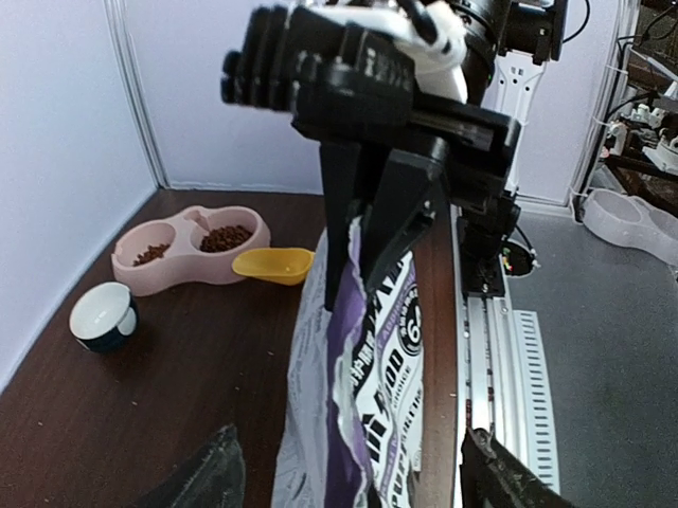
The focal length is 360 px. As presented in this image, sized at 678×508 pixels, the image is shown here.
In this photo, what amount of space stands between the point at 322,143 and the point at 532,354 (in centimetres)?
43.9

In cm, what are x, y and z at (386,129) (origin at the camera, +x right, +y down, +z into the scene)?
(1.5, -5.4, 13.5)

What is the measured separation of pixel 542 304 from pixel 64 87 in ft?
3.160

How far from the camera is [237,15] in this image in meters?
0.557

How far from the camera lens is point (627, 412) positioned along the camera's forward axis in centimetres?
35.6

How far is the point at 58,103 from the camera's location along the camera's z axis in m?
0.484

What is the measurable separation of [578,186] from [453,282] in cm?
40.1

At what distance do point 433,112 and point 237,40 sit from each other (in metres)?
0.660

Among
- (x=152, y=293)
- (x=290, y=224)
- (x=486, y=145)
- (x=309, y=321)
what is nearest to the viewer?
(x=486, y=145)

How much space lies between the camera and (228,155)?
2.578ft

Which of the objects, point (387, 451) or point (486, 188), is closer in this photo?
point (486, 188)

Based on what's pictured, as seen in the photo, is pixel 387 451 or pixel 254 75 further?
pixel 387 451

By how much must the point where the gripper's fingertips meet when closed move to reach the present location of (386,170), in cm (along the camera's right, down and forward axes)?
(1.3, -8.9, 4.0)

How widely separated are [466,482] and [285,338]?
1.363ft

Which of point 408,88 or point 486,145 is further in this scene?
point 486,145

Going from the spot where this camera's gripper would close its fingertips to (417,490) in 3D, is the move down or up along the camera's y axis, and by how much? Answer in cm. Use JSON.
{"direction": "down", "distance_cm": 19.0}

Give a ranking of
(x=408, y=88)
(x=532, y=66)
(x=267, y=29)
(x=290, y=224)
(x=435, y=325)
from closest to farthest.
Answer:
(x=267, y=29), (x=408, y=88), (x=532, y=66), (x=435, y=325), (x=290, y=224)

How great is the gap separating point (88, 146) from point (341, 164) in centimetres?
73.5

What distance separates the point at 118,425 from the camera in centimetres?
37.3

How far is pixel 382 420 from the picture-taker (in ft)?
0.594

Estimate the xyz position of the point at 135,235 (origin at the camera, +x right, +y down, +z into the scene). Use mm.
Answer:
(-407, -56, 595)

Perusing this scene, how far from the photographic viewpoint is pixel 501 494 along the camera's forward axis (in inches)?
2.53

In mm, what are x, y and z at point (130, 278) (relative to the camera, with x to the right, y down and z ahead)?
(-367, 23, 524)

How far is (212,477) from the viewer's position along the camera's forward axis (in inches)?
2.82

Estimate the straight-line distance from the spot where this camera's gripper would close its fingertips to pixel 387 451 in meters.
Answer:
0.104

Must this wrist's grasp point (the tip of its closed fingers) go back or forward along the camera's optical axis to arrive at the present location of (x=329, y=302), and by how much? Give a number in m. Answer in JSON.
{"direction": "forward", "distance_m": 0.064}

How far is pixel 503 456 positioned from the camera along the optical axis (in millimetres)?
72
